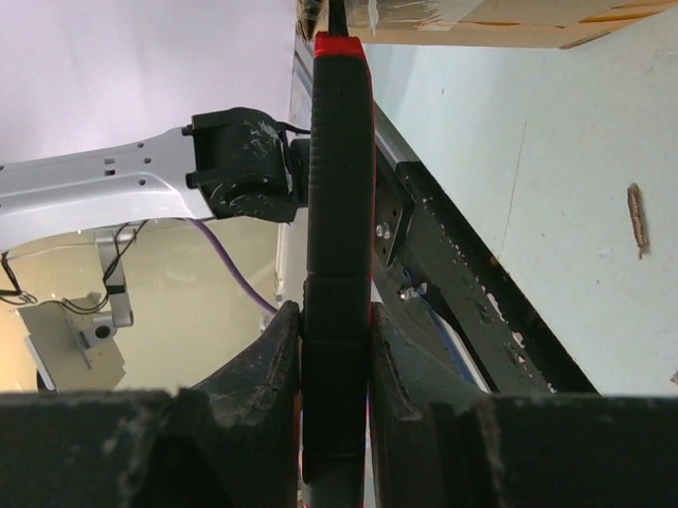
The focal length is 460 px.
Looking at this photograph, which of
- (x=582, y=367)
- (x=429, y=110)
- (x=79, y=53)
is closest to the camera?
(x=582, y=367)

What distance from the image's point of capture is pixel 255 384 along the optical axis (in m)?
0.081

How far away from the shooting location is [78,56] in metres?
0.574

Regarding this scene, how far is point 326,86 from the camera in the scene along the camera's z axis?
11.1 cm

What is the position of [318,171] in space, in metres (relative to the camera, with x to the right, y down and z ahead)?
(-0.005, -0.020, 0.111)

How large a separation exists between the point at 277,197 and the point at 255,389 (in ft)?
0.996

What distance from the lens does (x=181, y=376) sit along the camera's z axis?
125.0 cm

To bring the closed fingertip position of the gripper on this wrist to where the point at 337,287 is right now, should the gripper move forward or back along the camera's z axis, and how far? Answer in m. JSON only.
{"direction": "back", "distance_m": 0.038}

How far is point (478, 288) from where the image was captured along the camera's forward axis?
0.906ft

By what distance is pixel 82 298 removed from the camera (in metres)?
0.826

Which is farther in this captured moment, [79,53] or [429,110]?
[79,53]

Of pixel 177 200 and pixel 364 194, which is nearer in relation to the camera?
pixel 364 194

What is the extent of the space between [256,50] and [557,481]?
2.241 ft

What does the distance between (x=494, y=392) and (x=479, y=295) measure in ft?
0.189

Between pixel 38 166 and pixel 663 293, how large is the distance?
409 mm

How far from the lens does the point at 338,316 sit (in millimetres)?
111

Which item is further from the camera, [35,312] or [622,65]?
[35,312]

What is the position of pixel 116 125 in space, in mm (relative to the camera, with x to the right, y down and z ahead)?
(-319, -184, 646)

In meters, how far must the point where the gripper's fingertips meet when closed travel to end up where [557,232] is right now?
0.126

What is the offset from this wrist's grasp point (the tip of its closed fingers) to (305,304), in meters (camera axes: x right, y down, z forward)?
(-0.007, -0.006, -0.036)

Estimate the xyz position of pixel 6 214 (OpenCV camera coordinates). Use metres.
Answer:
(-0.251, -0.030, 0.340)

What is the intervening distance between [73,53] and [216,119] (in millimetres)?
342

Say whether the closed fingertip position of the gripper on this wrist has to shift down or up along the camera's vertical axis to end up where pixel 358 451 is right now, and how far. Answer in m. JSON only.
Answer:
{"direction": "down", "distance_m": 0.029}

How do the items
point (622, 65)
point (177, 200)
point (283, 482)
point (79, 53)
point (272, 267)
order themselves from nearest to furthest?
point (283, 482) < point (622, 65) < point (177, 200) < point (79, 53) < point (272, 267)

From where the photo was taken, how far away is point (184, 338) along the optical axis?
3.745 feet

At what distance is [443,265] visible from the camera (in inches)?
12.37

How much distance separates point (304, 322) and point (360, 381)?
2.0 cm
